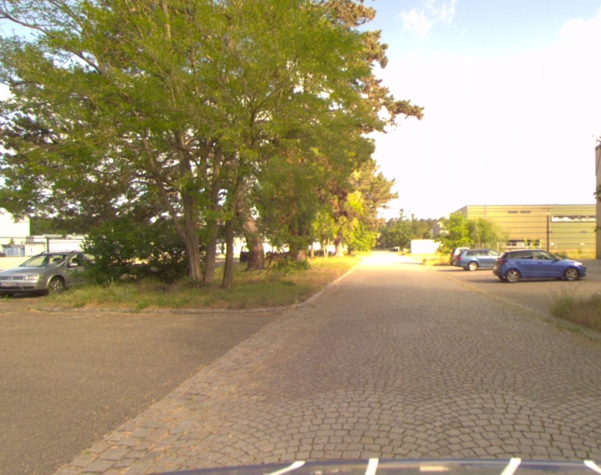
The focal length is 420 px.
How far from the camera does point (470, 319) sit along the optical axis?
9.12 metres

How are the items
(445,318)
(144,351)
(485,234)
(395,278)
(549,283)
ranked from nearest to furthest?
(144,351)
(445,318)
(549,283)
(395,278)
(485,234)

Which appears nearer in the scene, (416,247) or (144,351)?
(144,351)

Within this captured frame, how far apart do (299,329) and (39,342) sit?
15.4 feet

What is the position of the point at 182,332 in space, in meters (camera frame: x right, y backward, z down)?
(-2.27, -9.00, 1.94)

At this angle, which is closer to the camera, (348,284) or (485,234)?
(348,284)

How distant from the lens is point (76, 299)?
12.6 meters

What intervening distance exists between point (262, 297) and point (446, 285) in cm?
878

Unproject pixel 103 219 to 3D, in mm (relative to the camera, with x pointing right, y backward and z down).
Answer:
(-8367, -20438, -765)

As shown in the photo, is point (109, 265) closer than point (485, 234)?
Yes

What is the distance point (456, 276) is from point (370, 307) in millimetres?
13472

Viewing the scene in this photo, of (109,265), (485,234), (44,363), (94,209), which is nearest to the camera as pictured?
(44,363)

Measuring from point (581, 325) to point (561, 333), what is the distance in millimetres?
879

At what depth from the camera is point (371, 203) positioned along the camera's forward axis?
4151 centimetres

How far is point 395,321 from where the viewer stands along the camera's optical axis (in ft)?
29.7

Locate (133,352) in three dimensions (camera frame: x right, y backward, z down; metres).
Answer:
(-2.63, -7.44, 1.90)

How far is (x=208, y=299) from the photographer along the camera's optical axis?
41.2 feet

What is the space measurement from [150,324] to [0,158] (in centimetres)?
1251

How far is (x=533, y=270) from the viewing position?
17.0 metres

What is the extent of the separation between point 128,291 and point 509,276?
14.7 metres

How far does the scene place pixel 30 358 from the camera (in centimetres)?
730

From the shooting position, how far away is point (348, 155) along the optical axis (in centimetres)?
1118

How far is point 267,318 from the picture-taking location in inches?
423
